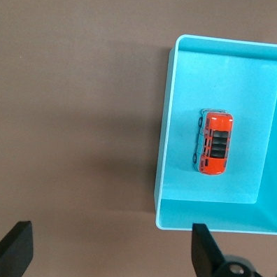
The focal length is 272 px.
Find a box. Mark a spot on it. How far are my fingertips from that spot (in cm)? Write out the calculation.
Where the fingertips would meet: at (114, 230), depth ≈ 16.4 cm
Box: at (242, 82), depth ≈ 51.8 cm
Forward = object depth − fingertip depth = 51.8 − 16.4 = 35.4 cm
Right of the fingertips ≈ 22.2 cm
Down from the fingertips ≈ -15.5 cm
Total distance = √(forward² + right² + down²) = √(35.4² + 22.2² + (-15.5)²) = 44.6 cm
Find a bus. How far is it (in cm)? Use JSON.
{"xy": [215, 143], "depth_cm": 48.1}
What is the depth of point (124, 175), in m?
0.545
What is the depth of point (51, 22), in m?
0.481
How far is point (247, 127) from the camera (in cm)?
53.7
